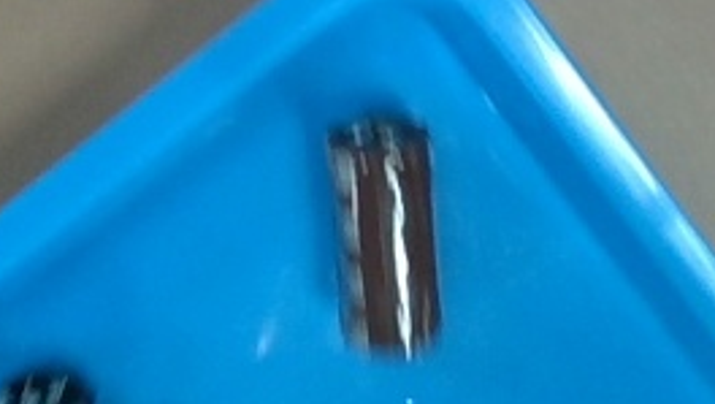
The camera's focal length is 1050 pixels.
[request] Give your best guess for how wide the dark brown cylindrical capacitor near (380, 158) is.
[reply] 1.0 inches
[request] Can you estimate how long the dark brown cylindrical capacitor near (380, 158) is?
[reply] 2.6 inches
